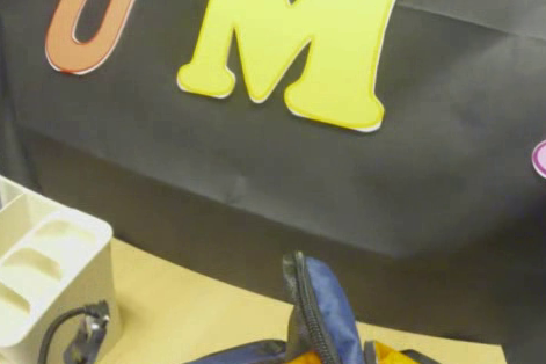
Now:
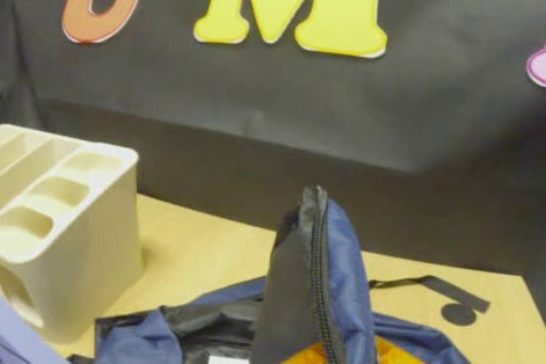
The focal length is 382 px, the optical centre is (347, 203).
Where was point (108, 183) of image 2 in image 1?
[84, 263]
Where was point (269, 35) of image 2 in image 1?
[257, 93]
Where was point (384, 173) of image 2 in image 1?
[369, 252]
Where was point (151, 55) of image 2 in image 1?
[133, 97]
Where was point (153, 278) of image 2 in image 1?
[132, 341]
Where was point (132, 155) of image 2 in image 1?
[107, 230]
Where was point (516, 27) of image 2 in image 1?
[526, 108]
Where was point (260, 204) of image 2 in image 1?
[240, 268]
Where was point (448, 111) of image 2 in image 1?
[442, 196]
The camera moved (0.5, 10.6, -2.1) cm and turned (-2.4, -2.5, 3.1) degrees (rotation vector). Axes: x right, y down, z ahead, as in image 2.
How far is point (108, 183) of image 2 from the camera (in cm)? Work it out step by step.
Match in image 1: (84, 263)
Lens distortion: too large to triangulate
Depth ~ 37.4 cm
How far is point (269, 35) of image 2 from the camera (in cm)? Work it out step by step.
Match in image 1: (257, 93)
Lens distortion: too large to triangulate
Depth ~ 54.9 cm
